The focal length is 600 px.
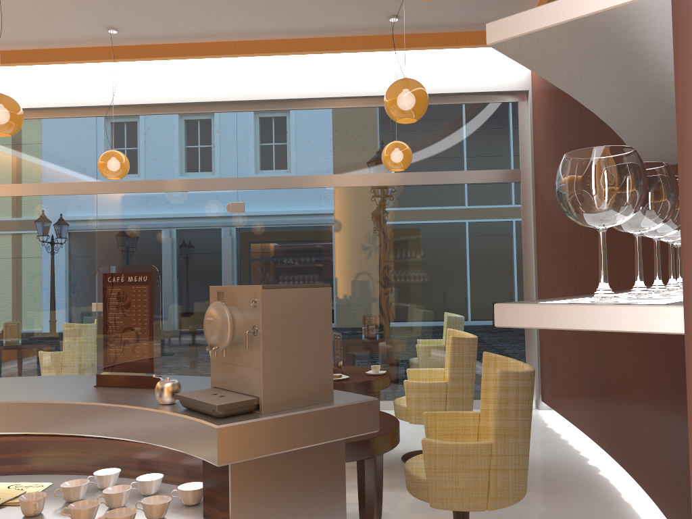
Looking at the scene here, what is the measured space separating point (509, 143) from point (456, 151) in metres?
0.59

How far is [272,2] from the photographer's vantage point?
18.0 ft

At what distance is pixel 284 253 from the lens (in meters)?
6.77

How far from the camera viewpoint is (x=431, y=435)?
3429mm

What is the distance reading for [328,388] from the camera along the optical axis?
68.0 inches

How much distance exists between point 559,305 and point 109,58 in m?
6.63

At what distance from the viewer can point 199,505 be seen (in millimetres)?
1699

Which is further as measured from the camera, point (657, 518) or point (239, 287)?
point (657, 518)

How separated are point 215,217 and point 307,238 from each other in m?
1.07

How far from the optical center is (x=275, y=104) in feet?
22.4

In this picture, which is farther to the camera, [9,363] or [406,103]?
[9,363]

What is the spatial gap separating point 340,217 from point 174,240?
1.92m

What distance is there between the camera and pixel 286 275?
676cm

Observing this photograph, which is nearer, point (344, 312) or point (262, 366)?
point (262, 366)

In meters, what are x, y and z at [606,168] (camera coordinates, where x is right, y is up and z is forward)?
(0.36, 0.12, 0.82)

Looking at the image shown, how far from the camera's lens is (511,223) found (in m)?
6.65

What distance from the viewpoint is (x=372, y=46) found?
247 inches

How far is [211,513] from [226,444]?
255 mm

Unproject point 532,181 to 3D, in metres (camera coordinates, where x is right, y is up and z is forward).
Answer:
(2.04, 0.86, 6.57)

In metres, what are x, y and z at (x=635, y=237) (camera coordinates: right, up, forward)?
(0.48, 0.04, 1.00)

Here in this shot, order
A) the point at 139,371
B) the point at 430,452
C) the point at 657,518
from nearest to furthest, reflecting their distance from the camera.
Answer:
the point at 139,371
the point at 430,452
the point at 657,518

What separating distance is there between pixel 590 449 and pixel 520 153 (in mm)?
3226

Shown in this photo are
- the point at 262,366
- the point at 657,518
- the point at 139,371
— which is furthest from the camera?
the point at 657,518
